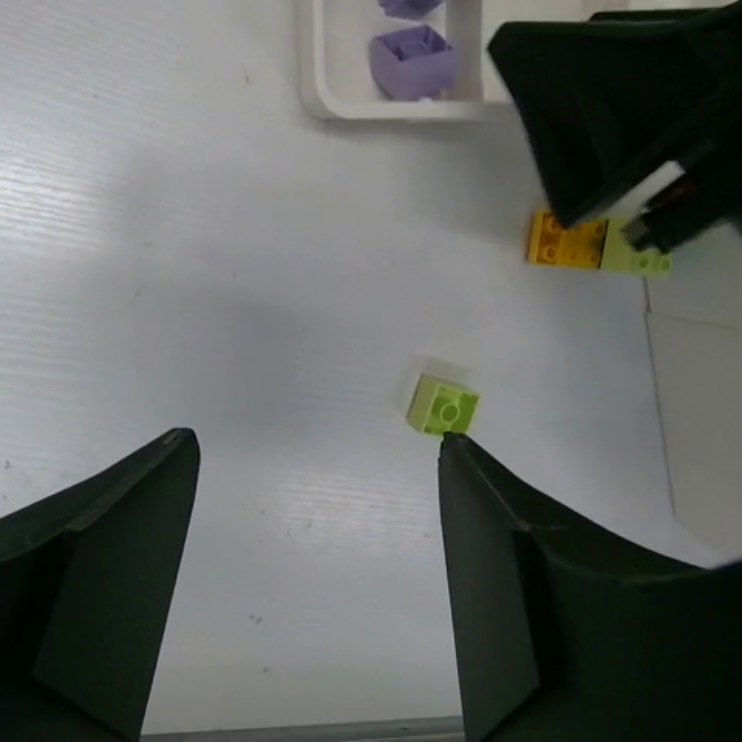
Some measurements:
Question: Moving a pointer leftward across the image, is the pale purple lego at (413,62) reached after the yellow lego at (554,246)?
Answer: yes

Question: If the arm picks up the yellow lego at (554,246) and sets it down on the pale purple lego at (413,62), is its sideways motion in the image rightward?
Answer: no

